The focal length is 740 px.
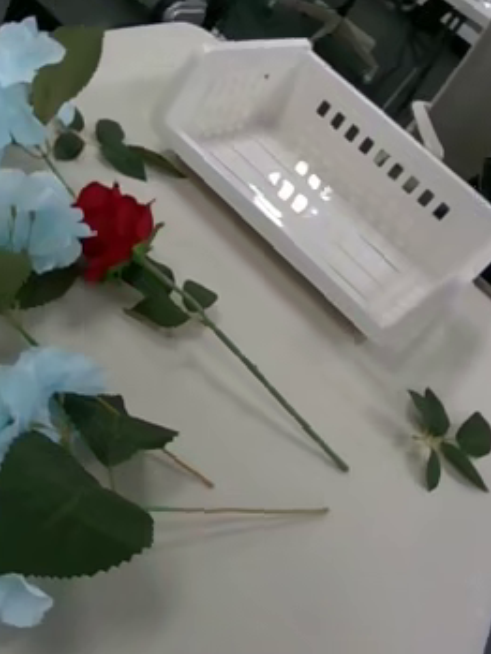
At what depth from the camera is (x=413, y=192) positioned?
36.52 inches

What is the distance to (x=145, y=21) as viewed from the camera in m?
2.377

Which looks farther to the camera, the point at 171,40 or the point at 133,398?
the point at 171,40

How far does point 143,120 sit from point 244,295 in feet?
0.884

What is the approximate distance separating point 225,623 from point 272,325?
309mm

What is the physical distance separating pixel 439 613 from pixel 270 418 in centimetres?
19.3

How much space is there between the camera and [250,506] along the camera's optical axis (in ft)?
1.781

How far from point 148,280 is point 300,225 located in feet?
0.961

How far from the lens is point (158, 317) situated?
0.616 meters

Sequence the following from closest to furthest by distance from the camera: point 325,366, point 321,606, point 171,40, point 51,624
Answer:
point 51,624 < point 321,606 < point 325,366 < point 171,40

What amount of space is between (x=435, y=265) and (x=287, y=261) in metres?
0.246

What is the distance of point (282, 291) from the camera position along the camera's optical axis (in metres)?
0.755

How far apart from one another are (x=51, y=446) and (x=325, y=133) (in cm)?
68.2

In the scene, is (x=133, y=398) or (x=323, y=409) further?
(x=323, y=409)

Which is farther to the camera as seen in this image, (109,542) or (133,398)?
(133,398)

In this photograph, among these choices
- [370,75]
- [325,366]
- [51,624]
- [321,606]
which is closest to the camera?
[51,624]

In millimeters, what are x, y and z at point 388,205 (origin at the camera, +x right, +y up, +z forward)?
(178, 154, 943)

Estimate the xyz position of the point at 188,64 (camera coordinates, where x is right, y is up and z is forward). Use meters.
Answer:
(-0.060, 0.277, 0.765)

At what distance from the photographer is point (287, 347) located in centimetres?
69.7

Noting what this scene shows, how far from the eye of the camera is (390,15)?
399.0 centimetres

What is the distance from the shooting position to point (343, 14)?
3.833 metres

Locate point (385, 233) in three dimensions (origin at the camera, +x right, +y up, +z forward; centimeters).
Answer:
(17.3, 11.9, 94.3)

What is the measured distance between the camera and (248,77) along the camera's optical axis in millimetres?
875
